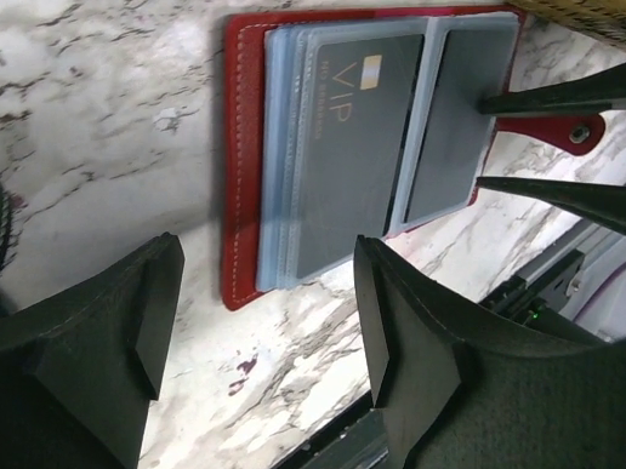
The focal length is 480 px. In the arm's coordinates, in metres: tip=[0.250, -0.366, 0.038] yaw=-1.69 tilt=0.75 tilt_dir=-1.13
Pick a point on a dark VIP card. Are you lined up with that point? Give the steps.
Dark VIP card: pixel (363, 79)
Where the gripper would land if lowered vertically: (239, 226)
Gap right in the image ≈ 0.044 m
Gap up in the image ≈ 0.045 m
Image right, in the arm's axes = (cos(yaw), sin(yaw)) = (cos(-1.69), sin(-1.69)) = (-0.119, -0.993)
Image up, in the arm's axes = (-sin(yaw), cos(yaw)) = (0.993, -0.119)
Move = gap right × image right + gap up × image up = 0.044 × (-0.119, -0.993) + 0.045 × (0.993, -0.119) = (0.039, -0.049) m
Target = tip + move = (0.250, -0.366) + (0.039, -0.049) = (0.289, -0.415) m
Length of the move = √(0.039² + (-0.049)²) = 0.063 m
Lined up (within 0.02 m)? 0.063 ≥ 0.02, so no
